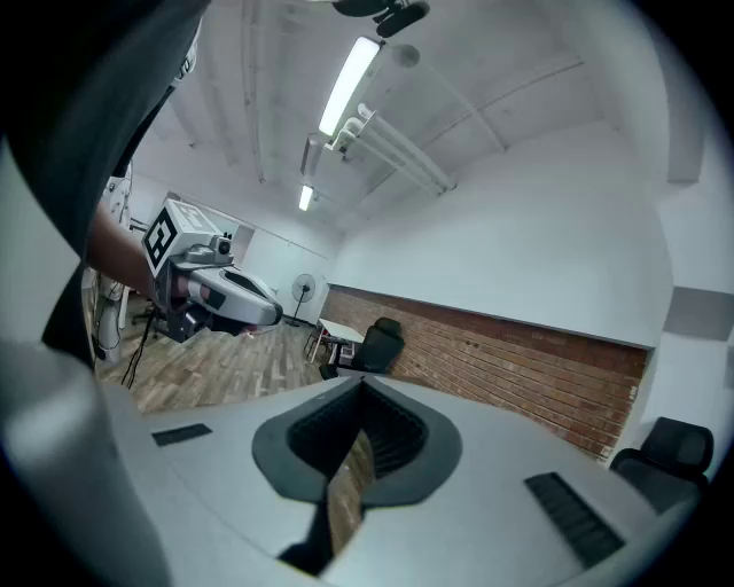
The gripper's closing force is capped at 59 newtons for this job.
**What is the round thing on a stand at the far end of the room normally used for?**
moving air to cool people

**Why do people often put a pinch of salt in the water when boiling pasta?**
to give it flavour

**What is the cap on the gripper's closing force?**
59 newtons

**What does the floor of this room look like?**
wood planks

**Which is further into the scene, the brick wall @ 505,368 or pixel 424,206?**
It's pixel 424,206.

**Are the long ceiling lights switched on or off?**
switched on

